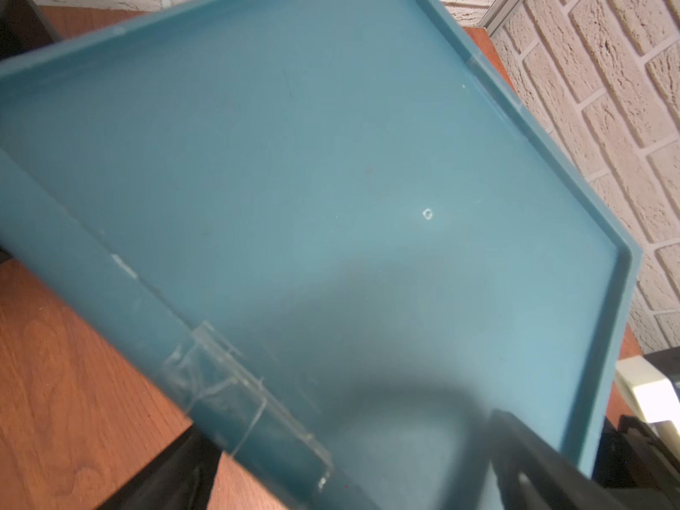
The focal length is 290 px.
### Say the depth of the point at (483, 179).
around 13 centimetres

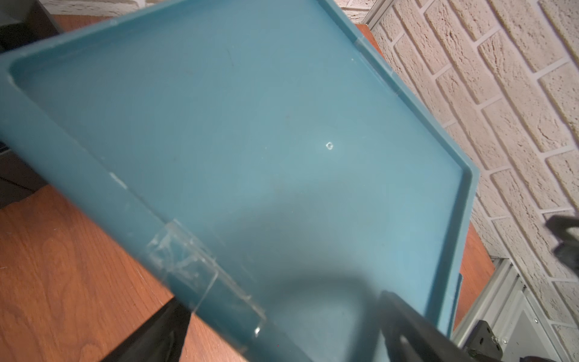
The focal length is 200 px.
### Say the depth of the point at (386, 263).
around 11 centimetres

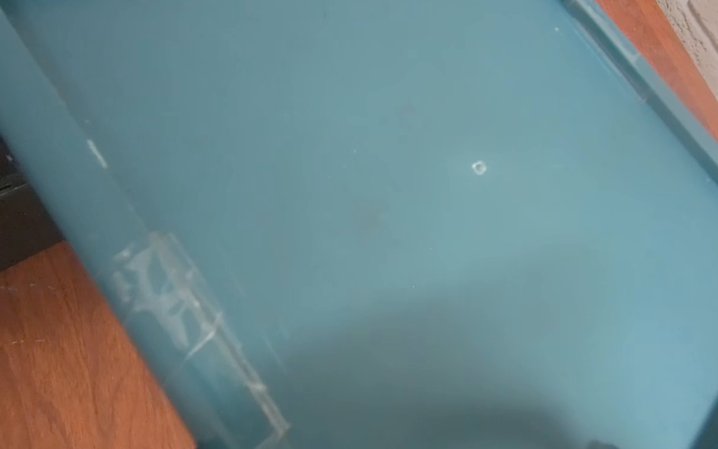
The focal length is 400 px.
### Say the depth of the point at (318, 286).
around 10 centimetres

